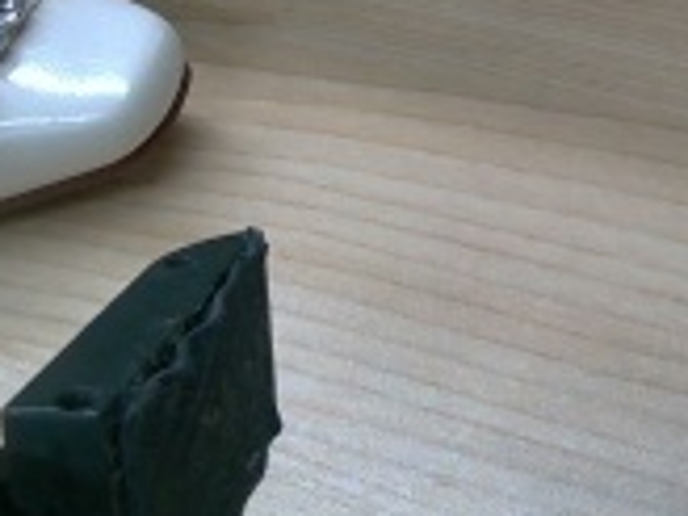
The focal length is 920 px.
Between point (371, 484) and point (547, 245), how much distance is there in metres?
0.050

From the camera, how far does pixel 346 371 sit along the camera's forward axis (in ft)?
0.495

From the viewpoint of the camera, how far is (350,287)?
0.527 feet

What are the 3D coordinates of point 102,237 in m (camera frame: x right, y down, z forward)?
(-0.044, -0.004, 0.181)

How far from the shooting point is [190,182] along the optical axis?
0.185 m

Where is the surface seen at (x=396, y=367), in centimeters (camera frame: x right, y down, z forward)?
(0.9, 1.8, 14.9)

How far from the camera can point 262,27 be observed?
209 mm

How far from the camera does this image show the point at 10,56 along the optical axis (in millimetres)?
166

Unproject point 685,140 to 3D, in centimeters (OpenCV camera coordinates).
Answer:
(6.4, -2.2, 16.2)

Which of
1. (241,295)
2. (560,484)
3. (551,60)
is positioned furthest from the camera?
(551,60)

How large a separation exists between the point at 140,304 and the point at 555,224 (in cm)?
9.4

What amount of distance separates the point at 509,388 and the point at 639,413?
0.021m

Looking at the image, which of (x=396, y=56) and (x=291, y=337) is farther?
(x=396, y=56)

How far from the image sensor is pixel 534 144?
0.170 m

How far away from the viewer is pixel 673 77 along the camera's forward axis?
172 millimetres

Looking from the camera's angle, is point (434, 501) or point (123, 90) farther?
point (123, 90)

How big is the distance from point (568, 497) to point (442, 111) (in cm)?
8.3

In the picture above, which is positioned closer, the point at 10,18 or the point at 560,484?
the point at 560,484

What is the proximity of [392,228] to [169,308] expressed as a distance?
9.0cm

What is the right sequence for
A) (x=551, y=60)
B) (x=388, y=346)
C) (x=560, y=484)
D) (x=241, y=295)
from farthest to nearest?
(x=551, y=60), (x=388, y=346), (x=560, y=484), (x=241, y=295)

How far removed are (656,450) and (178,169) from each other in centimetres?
10.7

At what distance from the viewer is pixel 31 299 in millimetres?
176

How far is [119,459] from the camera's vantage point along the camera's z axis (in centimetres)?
6.7
